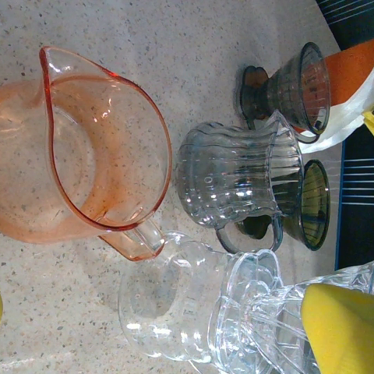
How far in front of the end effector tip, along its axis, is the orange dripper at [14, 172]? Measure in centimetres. 10.9 centimetres or so.
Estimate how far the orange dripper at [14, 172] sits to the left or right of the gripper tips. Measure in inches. Probably 3.5 inches left.
